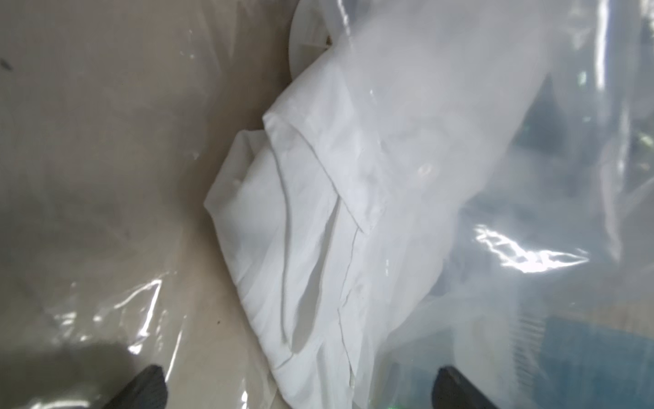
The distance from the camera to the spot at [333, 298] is 15.1 cm.
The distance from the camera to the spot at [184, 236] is 10.1 cm.
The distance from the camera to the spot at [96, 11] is 7.2 cm.
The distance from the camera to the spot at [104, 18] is 7.4 cm.
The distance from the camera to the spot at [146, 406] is 7.3 cm.
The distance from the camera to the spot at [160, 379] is 8.2 cm.
